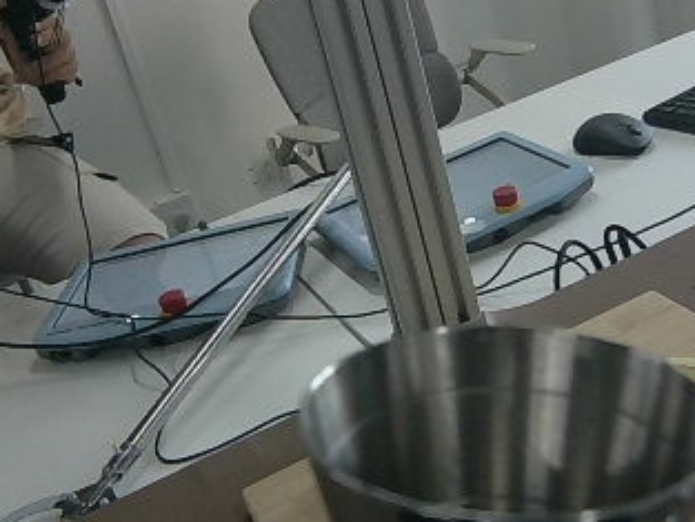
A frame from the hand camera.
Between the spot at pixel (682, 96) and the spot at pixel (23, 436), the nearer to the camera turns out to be the spot at pixel (23, 436).
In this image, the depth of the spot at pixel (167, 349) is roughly 1131 millimeters.
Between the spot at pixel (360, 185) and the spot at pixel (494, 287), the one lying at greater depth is the spot at pixel (494, 287).
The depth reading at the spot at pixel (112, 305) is 1197 millimeters.
